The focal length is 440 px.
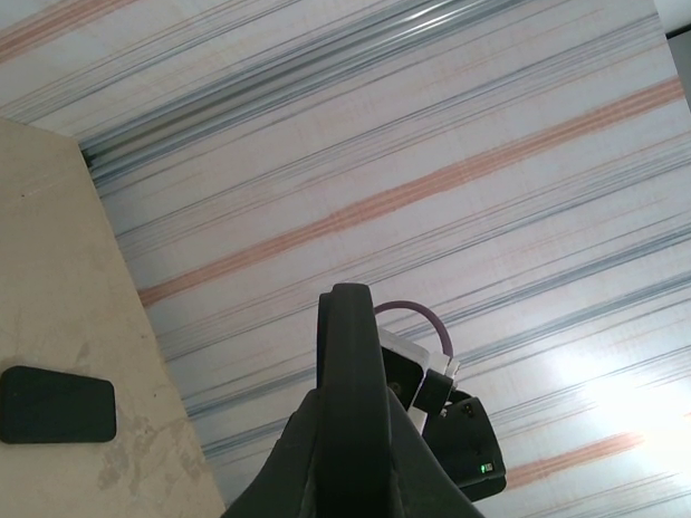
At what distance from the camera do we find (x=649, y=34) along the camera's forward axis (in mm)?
690

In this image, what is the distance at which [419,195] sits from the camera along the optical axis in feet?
2.396

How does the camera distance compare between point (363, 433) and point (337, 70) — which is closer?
point (363, 433)

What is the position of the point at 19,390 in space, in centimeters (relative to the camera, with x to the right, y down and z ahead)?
(-32.3, 13.0, 42.3)

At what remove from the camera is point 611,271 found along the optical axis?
0.723 meters

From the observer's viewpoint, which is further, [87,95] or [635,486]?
[635,486]

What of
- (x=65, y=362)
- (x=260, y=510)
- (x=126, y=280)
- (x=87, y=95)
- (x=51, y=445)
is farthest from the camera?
(x=126, y=280)

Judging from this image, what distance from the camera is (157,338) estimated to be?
0.772m

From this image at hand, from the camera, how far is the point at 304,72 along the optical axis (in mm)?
708

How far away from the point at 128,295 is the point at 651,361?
33.94 inches

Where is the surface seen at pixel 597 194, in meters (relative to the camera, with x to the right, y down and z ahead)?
(0.416, -0.106, 0.715)

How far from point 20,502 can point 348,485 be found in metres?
0.483

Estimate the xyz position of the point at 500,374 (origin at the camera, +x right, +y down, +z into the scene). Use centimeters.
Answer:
(26.6, 19.8, 74.6)

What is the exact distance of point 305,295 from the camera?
75.3cm

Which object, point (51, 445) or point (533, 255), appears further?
point (533, 255)

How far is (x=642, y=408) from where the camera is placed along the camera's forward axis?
0.736 m

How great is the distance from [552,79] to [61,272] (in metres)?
0.780

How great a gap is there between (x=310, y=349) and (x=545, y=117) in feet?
1.812

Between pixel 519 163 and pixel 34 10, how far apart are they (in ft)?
2.184

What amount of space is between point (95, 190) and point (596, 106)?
2.687ft

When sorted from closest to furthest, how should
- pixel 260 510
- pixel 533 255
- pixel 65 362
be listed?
pixel 260 510, pixel 65 362, pixel 533 255

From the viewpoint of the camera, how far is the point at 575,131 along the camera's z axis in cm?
70.9

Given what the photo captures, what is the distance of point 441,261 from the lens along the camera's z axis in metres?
0.737
